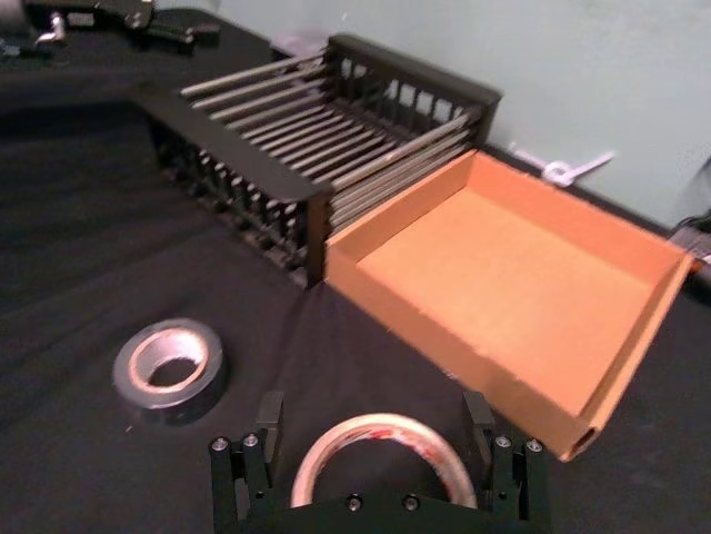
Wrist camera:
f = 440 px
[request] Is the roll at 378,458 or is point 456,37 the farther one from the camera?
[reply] Looks like point 456,37.
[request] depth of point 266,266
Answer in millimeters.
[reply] Estimated at 343 mm.
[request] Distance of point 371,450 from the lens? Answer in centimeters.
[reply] Estimated at 24.5 cm.
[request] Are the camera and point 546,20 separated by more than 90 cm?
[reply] no
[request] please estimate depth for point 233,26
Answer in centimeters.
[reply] Depth: 76.0 cm.
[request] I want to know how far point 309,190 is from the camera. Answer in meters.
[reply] The camera is 0.269 m from point 309,190.
